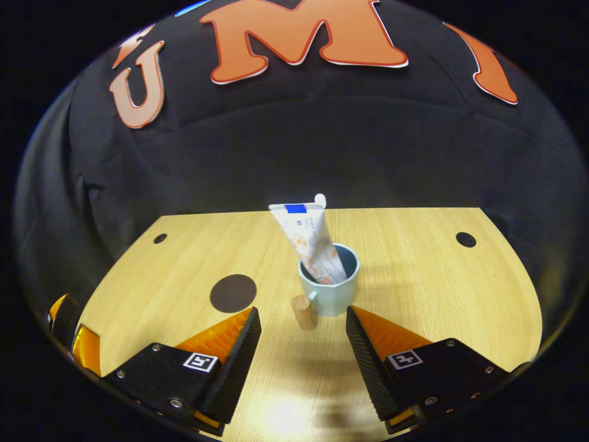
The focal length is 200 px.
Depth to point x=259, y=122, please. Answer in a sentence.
The camera is separated from point x=259, y=122 by 33 centimetres.
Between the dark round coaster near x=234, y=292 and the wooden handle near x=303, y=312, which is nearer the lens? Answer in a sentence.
Of the wooden handle near x=303, y=312 and the dark round coaster near x=234, y=292, the shallower in depth is the wooden handle.
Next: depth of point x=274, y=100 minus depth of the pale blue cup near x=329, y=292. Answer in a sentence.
From the camera, point x=274, y=100 is more distant than the pale blue cup near x=329, y=292 by 9 centimetres.
